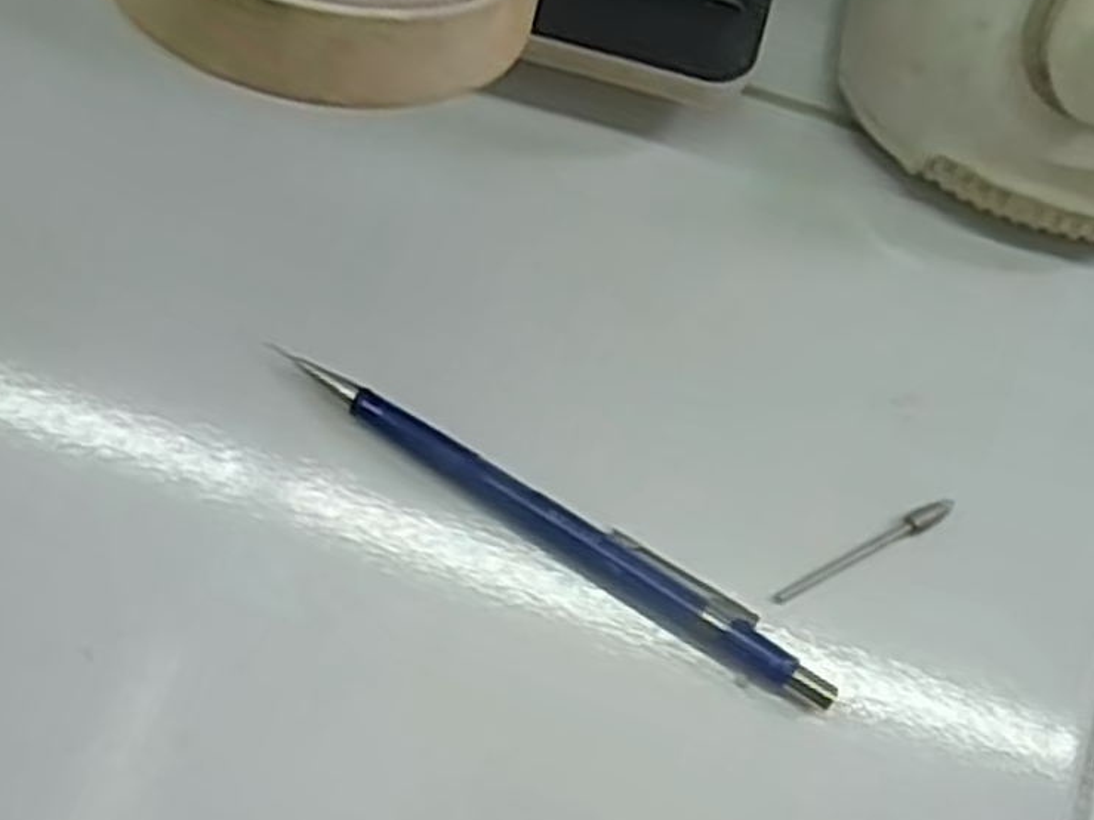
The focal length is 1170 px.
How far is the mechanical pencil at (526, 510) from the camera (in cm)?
25.6
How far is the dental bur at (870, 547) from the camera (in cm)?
26.0
